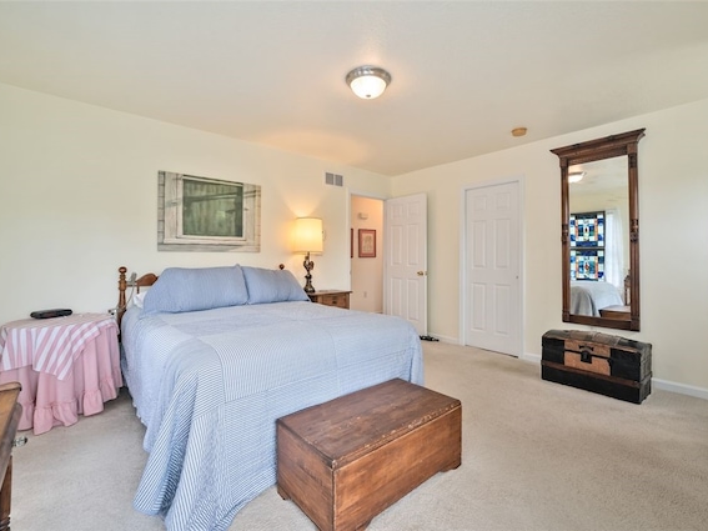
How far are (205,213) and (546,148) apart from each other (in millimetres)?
3724

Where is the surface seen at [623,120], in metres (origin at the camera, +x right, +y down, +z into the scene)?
(2.57, -1.38, 3.16)

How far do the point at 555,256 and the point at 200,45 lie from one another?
12.1 feet

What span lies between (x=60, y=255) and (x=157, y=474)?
2.30 m

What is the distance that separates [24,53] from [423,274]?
432 cm

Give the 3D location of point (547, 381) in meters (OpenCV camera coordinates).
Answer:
(1.81, 1.08, 3.11)

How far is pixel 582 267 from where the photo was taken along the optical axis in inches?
134

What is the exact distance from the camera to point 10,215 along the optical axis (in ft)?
8.56

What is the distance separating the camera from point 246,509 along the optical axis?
1549 mm

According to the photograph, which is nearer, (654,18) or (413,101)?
(654,18)

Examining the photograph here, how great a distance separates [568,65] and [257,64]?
2.10 m

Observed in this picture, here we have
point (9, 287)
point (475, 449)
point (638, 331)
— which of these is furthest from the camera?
point (638, 331)

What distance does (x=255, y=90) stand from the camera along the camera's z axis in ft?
8.63

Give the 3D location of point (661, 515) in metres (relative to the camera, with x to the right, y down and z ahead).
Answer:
(1.35, 1.10, 1.46)

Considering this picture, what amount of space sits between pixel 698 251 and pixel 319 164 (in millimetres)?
3916

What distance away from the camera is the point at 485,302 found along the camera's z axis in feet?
13.9

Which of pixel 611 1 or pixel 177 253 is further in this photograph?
pixel 177 253

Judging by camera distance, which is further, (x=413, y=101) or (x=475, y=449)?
(x=413, y=101)

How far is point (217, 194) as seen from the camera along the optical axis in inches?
141

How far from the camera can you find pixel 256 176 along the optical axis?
3881 mm

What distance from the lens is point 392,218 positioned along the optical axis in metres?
5.28

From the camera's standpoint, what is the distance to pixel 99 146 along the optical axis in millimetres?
2959

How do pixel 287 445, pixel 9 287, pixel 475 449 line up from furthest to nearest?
1. pixel 9 287
2. pixel 475 449
3. pixel 287 445
